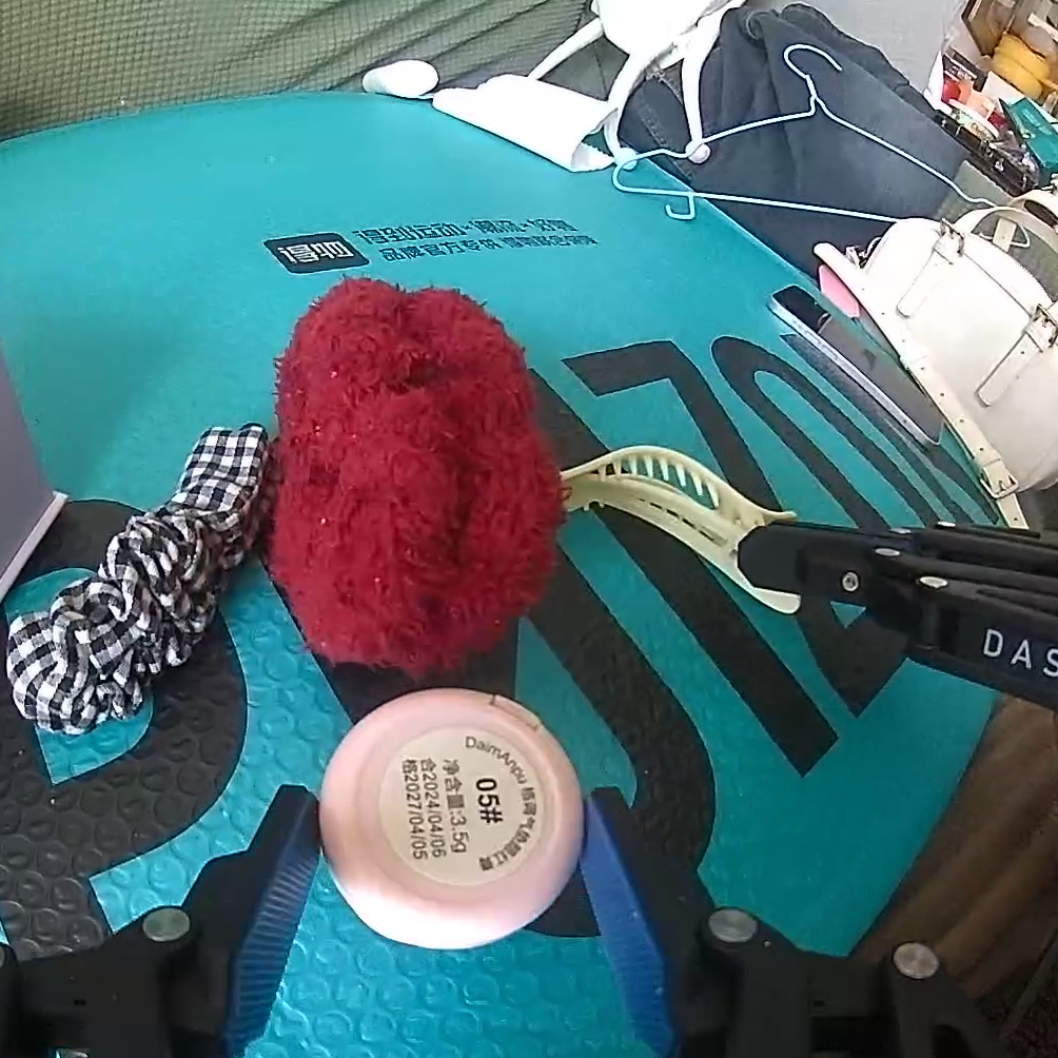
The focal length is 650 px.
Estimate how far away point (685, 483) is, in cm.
19.4
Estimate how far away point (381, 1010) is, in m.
0.118
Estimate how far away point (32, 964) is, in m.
0.066
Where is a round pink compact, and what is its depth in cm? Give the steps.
Position in the image: (450, 807)
Edges: (319, 818), (582, 818)
Apparent span = 582 − 319 = 263 px
True span ≈ 4.7 cm
Distance from the camera = focal length × true span / apparent span = 650 × 4.7 / 263 = 11.6 cm
